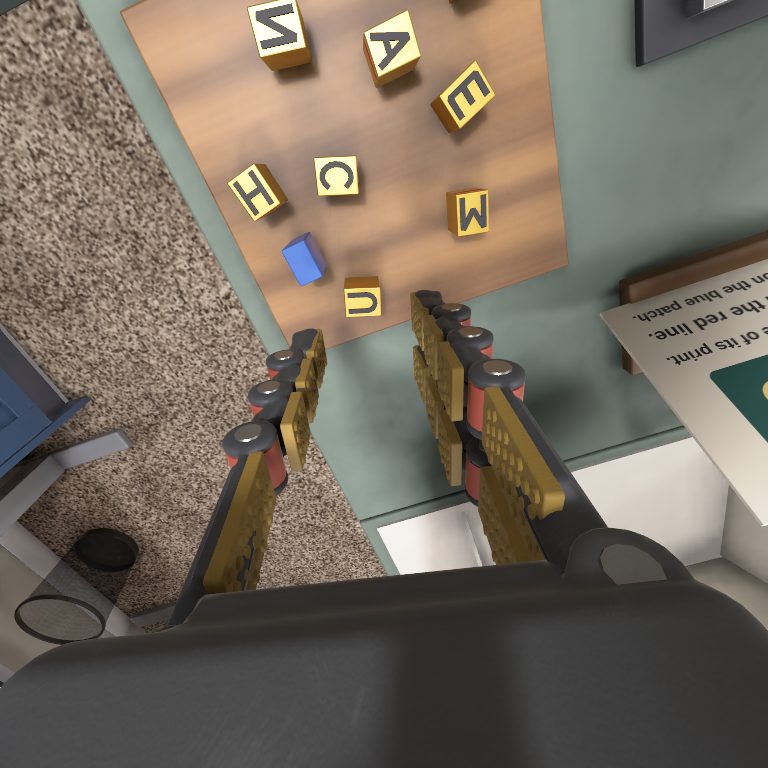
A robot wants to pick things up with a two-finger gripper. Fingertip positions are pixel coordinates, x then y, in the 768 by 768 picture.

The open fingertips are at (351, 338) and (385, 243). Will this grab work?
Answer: Yes

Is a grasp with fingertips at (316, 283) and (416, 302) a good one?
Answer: No

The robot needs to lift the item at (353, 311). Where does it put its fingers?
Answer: [[329, 293], [394, 290]]

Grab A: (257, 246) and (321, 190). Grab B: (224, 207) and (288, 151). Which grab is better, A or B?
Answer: B

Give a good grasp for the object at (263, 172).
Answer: [[234, 210], [292, 170]]

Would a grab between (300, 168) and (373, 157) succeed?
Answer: Yes

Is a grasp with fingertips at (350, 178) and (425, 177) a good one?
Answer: No

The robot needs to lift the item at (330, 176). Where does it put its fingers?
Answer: [[300, 176], [377, 172]]

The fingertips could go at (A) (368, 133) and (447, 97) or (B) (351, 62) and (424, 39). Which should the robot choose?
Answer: B

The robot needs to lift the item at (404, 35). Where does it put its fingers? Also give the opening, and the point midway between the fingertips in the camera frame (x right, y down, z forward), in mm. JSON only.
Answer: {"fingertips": [[348, 76], [431, 35]], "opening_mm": 45, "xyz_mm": [3, -166, 198]}

